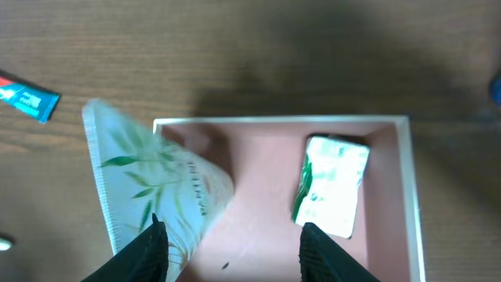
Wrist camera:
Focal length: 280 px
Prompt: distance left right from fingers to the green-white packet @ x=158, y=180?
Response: left: 1.3 in

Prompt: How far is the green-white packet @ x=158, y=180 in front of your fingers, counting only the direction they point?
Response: approximately 1.4 in

